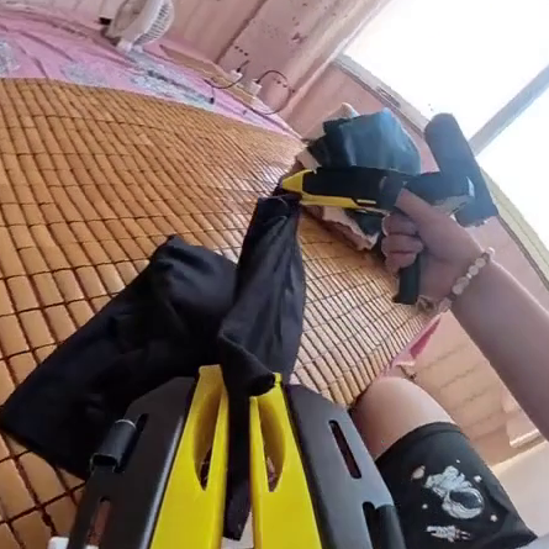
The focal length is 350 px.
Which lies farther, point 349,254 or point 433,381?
point 433,381

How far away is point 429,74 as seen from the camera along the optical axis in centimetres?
171.3

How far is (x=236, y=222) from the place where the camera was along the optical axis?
0.595 meters

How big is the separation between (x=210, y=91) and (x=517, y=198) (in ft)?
4.864

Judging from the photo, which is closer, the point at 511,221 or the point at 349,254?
the point at 349,254

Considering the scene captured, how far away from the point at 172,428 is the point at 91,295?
282 mm

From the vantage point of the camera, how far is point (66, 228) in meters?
0.361

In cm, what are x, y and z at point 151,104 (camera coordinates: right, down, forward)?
(-28.4, -42.6, 78.0)

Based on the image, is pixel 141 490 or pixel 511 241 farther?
pixel 511 241

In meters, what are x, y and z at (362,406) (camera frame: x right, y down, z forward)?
(0.134, 0.191, 0.482)

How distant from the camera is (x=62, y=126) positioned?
505 millimetres

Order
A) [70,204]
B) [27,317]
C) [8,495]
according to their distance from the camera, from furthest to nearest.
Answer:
[70,204] → [27,317] → [8,495]

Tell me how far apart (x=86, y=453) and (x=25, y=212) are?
288 mm

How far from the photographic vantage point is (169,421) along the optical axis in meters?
0.086

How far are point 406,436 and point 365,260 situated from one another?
526 mm

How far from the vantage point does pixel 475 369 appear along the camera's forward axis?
1600 mm

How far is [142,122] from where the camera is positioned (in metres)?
0.670

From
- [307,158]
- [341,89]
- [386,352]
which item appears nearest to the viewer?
[386,352]

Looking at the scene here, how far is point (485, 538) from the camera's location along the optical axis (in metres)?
0.229

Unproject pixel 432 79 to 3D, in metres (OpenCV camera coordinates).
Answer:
(0.857, -1.113, 1.708)

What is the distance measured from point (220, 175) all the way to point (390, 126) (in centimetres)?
43.1

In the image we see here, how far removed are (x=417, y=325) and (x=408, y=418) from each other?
1.424 ft

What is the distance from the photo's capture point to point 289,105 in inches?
71.71
